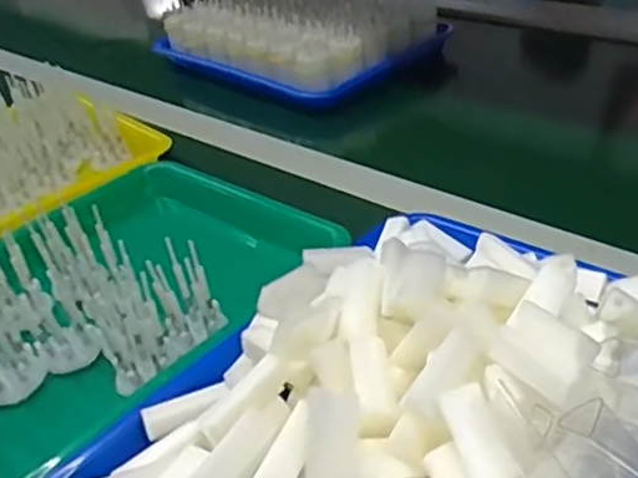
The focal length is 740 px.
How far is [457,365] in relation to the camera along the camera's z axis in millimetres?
341

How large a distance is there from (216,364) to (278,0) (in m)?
0.574

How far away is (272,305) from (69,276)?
0.170 metres

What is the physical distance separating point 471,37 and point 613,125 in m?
0.378

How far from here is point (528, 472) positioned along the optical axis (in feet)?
0.983

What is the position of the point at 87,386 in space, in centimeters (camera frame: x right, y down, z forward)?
(-14.5, 9.3, 48.5)

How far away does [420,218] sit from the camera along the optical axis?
0.515 meters

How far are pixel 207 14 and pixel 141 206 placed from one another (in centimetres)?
33.9

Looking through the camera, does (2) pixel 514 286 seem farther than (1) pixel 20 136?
No

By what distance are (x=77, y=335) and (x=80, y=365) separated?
0.019m

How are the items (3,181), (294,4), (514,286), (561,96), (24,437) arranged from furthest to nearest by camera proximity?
(561,96), (294,4), (3,181), (24,437), (514,286)

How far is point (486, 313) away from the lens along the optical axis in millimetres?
372

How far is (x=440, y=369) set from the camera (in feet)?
1.105

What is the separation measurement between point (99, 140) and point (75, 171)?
38 millimetres

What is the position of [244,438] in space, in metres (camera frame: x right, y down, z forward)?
(-0.034, 0.094, 0.355)

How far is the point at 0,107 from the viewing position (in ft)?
2.477

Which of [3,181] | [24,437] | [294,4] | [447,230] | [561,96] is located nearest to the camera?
[24,437]

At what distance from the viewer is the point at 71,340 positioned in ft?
1.586

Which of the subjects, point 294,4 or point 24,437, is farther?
point 294,4

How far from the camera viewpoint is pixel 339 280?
412mm

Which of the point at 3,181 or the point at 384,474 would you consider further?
the point at 3,181

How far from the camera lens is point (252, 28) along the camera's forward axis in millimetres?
824

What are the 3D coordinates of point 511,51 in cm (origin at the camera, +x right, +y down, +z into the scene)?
(40.9, -39.9, 152.1)
